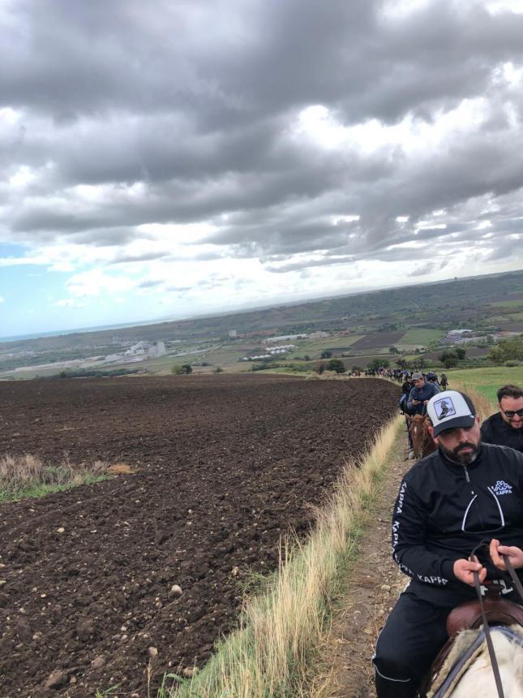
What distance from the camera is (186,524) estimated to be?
7.29m

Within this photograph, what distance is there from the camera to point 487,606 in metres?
2.43

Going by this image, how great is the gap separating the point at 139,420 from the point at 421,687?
60.5 feet

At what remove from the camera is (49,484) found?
9922 mm

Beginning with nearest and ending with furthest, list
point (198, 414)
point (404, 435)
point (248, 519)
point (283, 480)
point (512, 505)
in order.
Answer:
1. point (512, 505)
2. point (248, 519)
3. point (283, 480)
4. point (404, 435)
5. point (198, 414)

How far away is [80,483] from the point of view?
32.5 ft

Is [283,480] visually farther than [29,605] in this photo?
Yes

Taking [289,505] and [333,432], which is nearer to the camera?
[289,505]

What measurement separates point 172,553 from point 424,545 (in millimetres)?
4230

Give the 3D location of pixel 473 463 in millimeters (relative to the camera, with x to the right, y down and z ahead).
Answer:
(1297, 695, 2838)

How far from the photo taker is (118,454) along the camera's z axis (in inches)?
507

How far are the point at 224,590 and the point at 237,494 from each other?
348 cm

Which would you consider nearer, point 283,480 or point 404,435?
point 283,480

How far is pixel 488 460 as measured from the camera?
286 cm

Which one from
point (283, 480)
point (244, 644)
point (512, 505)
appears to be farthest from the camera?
point (283, 480)

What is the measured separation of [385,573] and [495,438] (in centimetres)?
188

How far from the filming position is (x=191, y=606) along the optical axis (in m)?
4.85

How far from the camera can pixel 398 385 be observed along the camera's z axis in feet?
108

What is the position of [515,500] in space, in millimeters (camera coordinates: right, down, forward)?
(1506, 897, 2758)

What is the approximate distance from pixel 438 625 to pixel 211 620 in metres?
2.62

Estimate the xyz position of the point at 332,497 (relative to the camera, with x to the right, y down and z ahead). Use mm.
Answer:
(1188, 2478, 7742)

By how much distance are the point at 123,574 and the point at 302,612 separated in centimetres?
284

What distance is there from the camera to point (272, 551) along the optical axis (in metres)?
6.06
